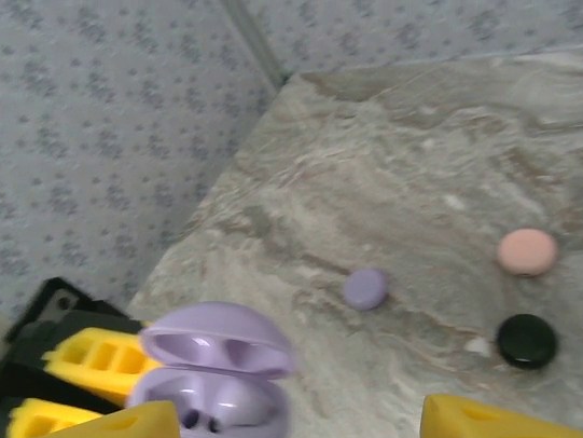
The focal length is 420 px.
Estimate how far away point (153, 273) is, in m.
0.706
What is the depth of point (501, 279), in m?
0.414
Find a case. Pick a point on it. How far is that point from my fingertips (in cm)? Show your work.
Where the fingertips would meet: at (299, 417), depth ≈ 9.4 cm
Case: at (222, 354), depth ≈ 12.5 cm
Ahead = object depth - fingertip depth = 12.5 - 9.4 = 3.1 cm
Right of the fingertips ≈ -2.3 cm
Down from the fingertips ≈ -0.7 cm
Total distance = √(ahead² + right² + down²) = √(3.1² + (-2.3)² + (-0.7)²) = 3.9 cm
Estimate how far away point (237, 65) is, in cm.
82.7
